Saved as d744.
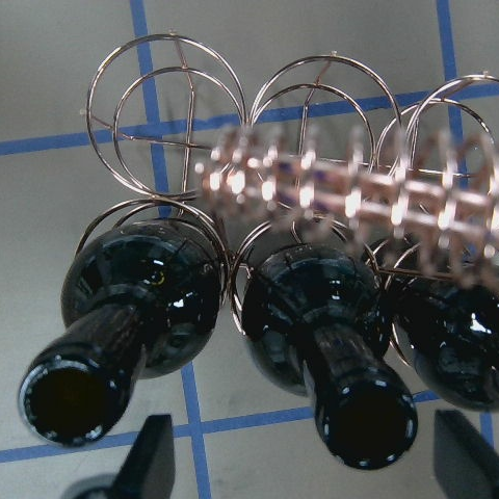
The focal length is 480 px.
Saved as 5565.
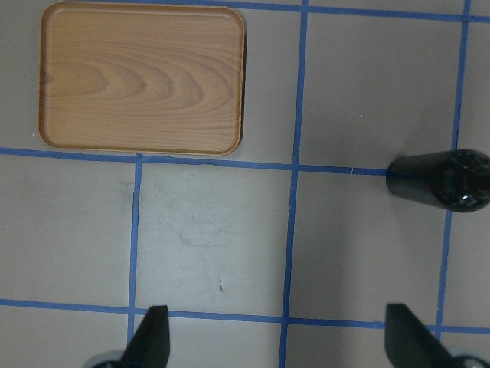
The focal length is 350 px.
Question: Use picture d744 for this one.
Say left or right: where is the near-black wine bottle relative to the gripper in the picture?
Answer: left

